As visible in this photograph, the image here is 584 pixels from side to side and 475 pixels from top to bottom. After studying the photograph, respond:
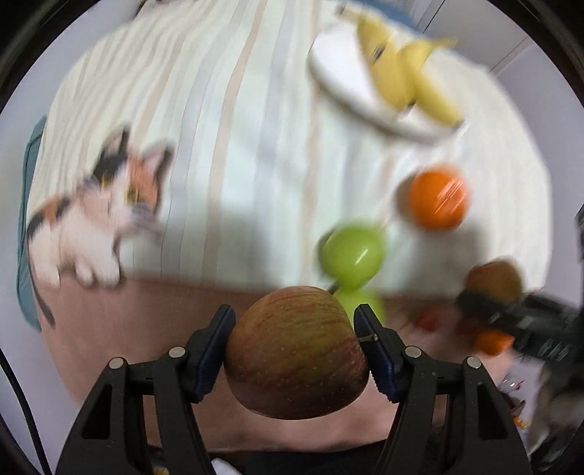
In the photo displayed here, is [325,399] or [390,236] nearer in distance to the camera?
[325,399]

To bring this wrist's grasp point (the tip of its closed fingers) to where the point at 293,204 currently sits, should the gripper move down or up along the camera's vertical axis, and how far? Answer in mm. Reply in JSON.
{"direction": "up", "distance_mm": 77}

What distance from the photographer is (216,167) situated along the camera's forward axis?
0.194 m

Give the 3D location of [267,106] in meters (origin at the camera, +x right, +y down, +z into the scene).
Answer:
(-0.026, -0.147, 0.199)

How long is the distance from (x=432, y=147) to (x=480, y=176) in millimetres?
89

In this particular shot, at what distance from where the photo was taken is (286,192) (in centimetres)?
20.9

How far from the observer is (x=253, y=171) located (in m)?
0.201

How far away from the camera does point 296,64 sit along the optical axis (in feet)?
0.682

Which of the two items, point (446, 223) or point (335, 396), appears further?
point (446, 223)

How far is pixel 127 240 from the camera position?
6.86 inches

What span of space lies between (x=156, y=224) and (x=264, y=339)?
0.169 meters

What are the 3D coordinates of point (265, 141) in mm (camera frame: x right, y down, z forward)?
(-26, -104, 200)

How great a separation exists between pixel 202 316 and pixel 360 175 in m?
0.209

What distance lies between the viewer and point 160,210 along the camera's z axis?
0.606 ft

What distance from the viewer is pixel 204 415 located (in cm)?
18.8

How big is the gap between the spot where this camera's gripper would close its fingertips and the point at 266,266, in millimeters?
82

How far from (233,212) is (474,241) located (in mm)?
294

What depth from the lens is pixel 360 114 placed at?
0.700 ft

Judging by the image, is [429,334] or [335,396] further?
[429,334]

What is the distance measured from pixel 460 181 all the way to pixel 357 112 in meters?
0.136

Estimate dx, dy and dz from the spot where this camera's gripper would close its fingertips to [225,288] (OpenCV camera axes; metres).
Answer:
(-0.062, 0.002, 0.068)

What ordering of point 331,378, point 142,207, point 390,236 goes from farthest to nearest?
point 390,236
point 142,207
point 331,378

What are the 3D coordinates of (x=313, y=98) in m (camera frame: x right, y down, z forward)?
(0.024, -0.167, 0.210)

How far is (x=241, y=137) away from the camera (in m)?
0.195

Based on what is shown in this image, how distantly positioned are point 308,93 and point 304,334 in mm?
245

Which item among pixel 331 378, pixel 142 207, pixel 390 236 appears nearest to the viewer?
pixel 331 378

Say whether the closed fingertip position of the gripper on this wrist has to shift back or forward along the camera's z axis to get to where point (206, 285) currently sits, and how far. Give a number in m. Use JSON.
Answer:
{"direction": "forward", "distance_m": 0.065}
